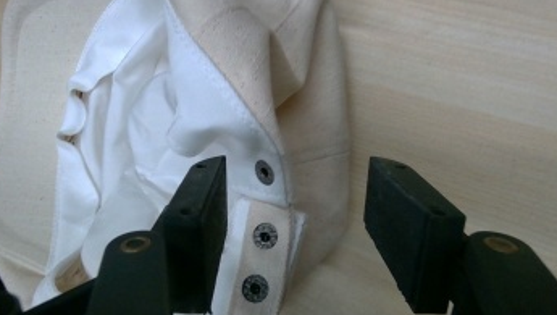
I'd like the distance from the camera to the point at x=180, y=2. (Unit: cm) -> It's roughly 12.4 centimeters from the lens.
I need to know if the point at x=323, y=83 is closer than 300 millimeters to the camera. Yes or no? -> yes
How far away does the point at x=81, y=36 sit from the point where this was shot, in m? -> The camera is 0.230 meters from the point at x=81, y=36.
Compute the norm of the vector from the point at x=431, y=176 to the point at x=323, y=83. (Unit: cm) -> That's roughly 6.7 centimeters.
